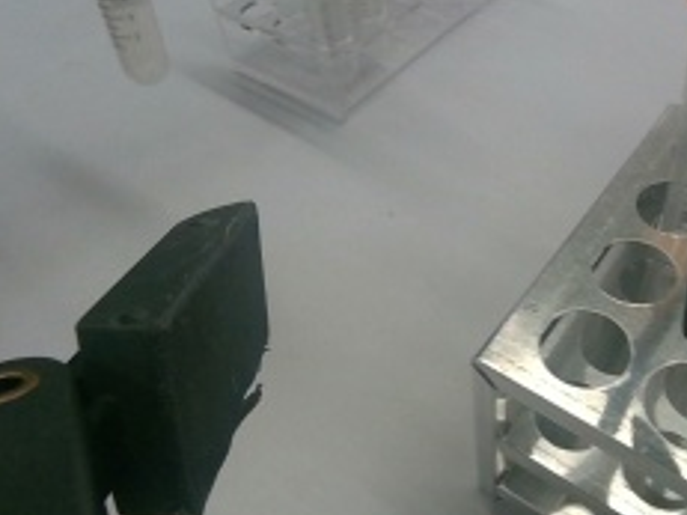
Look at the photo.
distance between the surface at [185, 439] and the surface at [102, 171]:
0.254 m
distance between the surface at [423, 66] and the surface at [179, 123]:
0.122 m
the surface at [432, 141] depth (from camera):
0.286 m
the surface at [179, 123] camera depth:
0.321 m
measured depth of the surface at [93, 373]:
0.074 m
